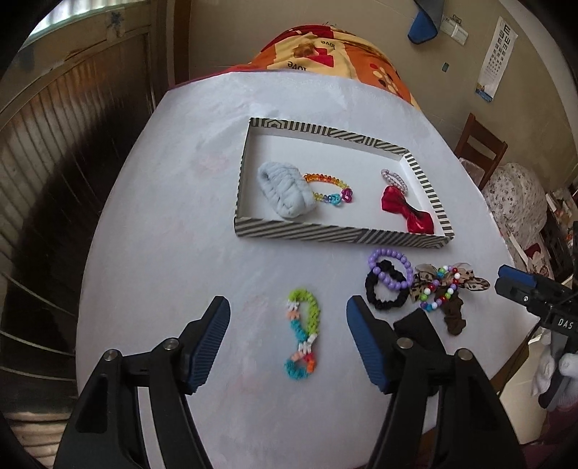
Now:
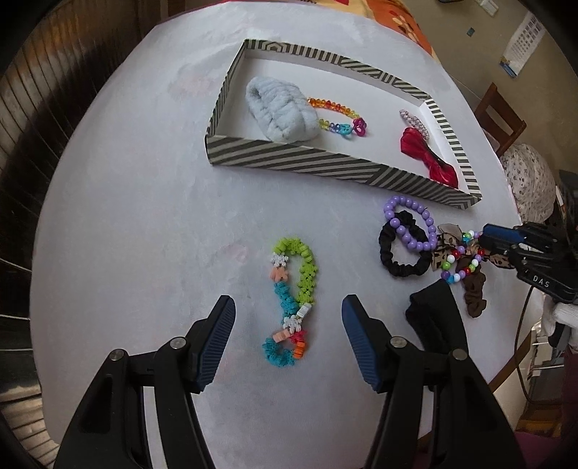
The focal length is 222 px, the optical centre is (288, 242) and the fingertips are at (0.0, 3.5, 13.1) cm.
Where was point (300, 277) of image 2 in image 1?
[308, 316]
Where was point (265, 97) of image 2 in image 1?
[274, 181]
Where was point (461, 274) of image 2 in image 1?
[438, 302]
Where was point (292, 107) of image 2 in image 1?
[294, 189]
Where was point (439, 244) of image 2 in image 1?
[416, 281]
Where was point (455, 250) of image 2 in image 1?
[431, 284]
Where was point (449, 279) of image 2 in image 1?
[428, 307]
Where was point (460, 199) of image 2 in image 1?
[434, 241]
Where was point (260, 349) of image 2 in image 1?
[283, 369]
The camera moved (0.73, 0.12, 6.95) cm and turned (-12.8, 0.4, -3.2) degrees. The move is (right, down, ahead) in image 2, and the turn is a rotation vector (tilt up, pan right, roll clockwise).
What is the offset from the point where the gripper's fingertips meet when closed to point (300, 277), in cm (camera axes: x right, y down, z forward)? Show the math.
In image 1: (308, 316)
Lens distortion: too large to triangulate
Depth ≈ 16.5 cm
Right of the camera = (x - centre x) * depth / focal length = (300 - 288) * 16.5 / 222 = 0.9 cm
Down from the camera = (y - centre y) * depth / focal length = (277 - 242) * 16.5 / 222 = 2.6 cm
From the fingertips = (right, down, depth) - fingertips = (0.9, 2.6, 16.5) - (0.0, 3.5, 13.1) = (0.9, -0.9, 3.4) cm
Between the fingers? no
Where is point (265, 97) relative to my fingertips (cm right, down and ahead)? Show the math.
In image 1: (274, 181)
Lens distortion: too large to triangulate
Depth ≈ 17.4 cm
Right of the camera ≈ -2.2 cm
Down from the camera ≈ -13.4 cm
From the fingertips = (right, down, depth) - fingertips = (-2.2, -13.4, 17.4) - (0.0, 3.5, 13.1) = (-2.2, -16.9, 4.3) cm
Between the fingers? no
